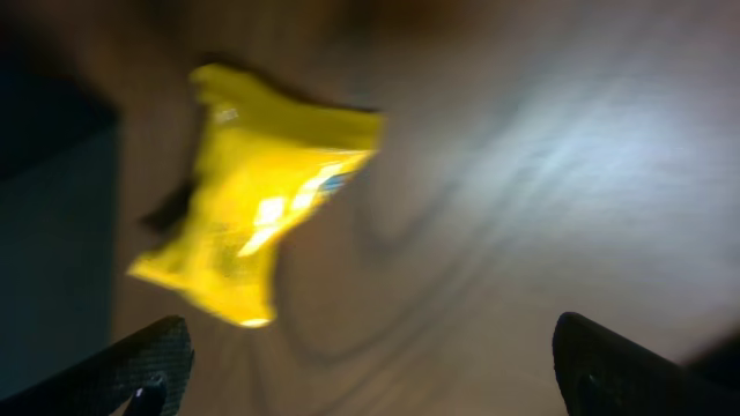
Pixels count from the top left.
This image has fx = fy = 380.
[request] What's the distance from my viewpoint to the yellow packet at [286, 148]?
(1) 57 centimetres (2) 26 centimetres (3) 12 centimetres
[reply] (3) 12 centimetres
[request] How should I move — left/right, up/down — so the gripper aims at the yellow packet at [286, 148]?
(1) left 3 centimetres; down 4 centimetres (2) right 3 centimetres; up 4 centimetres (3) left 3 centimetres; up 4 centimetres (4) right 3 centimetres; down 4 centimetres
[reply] (3) left 3 centimetres; up 4 centimetres
